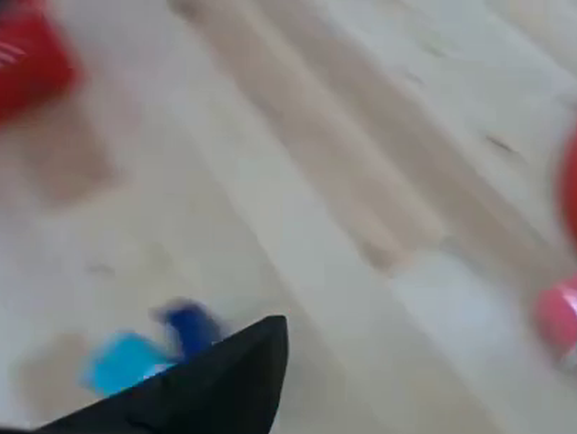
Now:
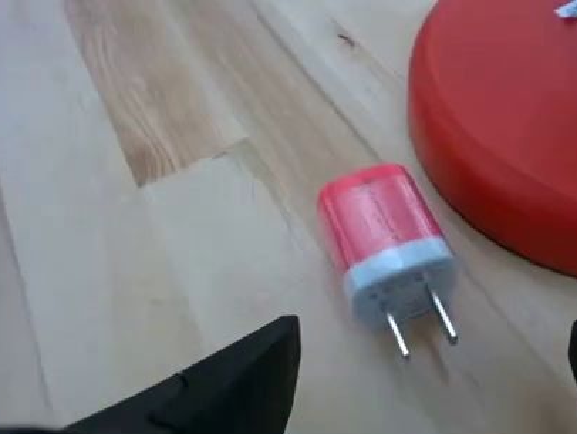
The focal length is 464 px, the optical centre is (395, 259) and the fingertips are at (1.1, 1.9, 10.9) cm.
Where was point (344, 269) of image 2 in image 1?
[565, 351]
